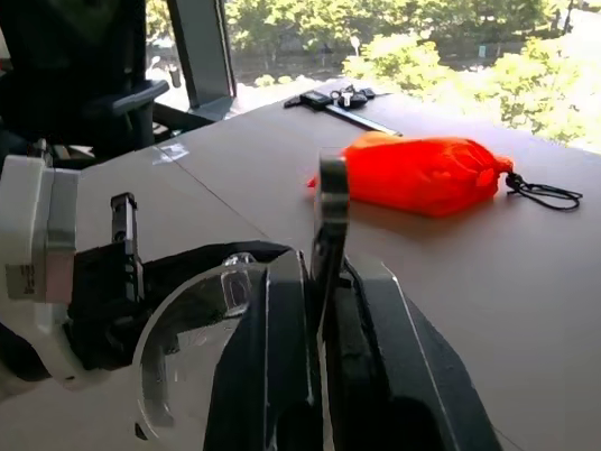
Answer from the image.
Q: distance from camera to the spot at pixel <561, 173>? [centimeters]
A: 51.2 cm
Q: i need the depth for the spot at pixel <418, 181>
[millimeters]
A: 471 mm
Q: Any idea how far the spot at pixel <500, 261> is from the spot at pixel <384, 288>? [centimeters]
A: 37.4 cm
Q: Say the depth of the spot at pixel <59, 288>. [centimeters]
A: 16.2 cm
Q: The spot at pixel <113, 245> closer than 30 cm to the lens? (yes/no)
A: Yes
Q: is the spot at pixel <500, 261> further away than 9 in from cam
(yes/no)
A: Yes
